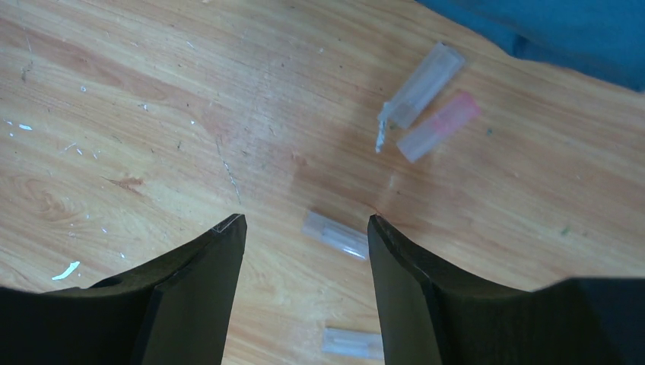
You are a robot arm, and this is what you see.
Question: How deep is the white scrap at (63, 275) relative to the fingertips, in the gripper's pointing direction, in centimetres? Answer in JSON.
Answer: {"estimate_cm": 2.0}

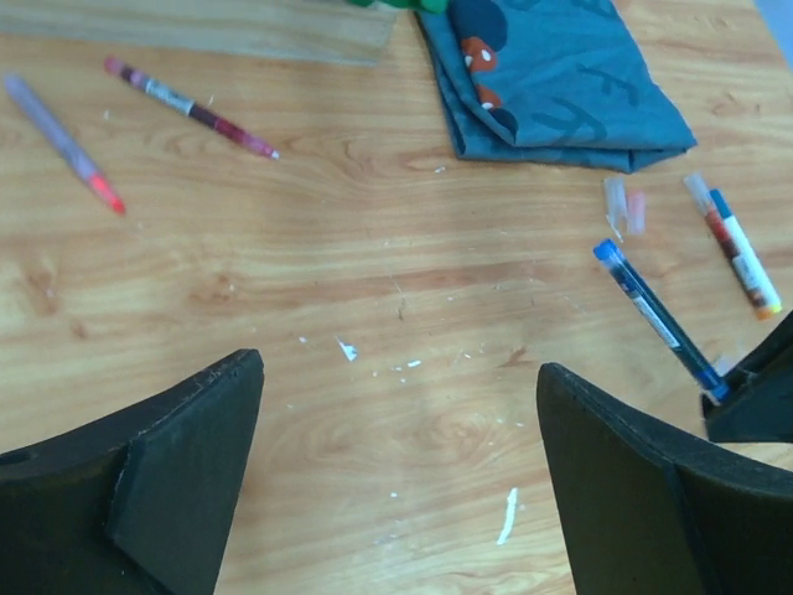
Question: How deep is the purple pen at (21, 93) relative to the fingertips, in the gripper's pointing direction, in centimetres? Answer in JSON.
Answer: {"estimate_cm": 20.2}

